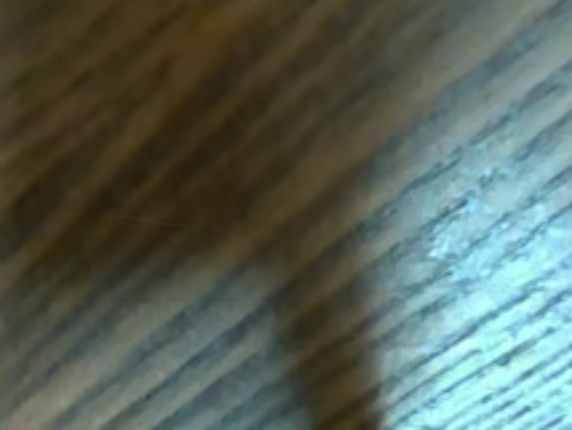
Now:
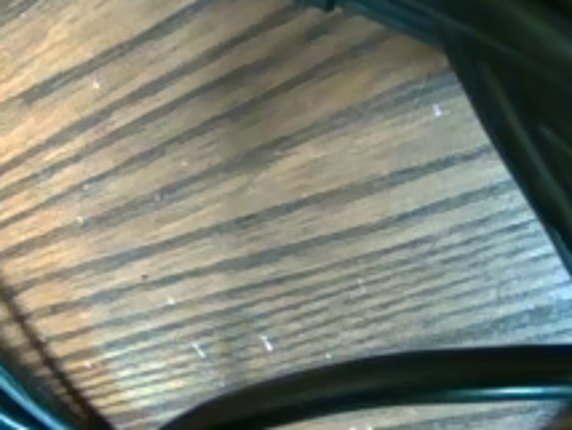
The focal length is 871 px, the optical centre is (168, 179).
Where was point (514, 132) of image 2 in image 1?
out of view
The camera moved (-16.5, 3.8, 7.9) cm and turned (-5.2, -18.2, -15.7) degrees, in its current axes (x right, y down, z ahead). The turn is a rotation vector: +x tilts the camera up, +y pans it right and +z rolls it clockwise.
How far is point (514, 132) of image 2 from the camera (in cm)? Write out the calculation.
Same point in image 1: out of view, so can't triangulate
Depth ≈ 8.7 cm
